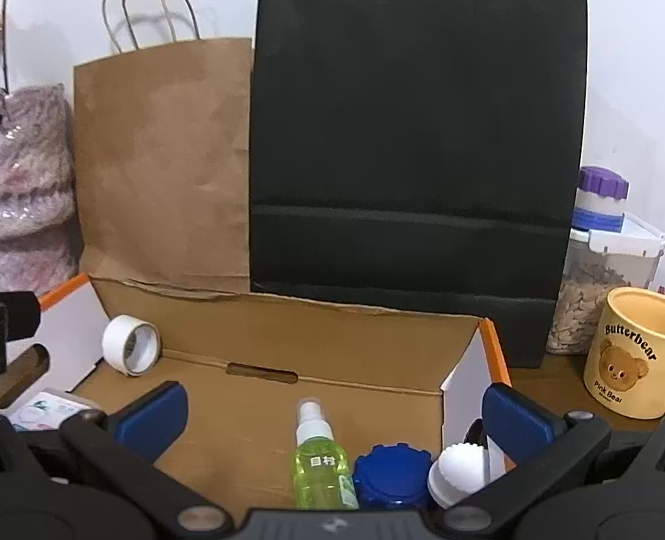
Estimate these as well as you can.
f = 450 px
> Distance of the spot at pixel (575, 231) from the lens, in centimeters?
33.3 cm.
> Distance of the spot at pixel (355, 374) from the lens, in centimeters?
33.8 cm.
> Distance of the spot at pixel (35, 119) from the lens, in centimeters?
35.6 cm.
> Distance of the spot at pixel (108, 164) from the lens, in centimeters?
40.2 cm.
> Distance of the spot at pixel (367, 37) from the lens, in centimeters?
29.7 cm.
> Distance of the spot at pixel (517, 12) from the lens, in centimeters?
27.3 cm.
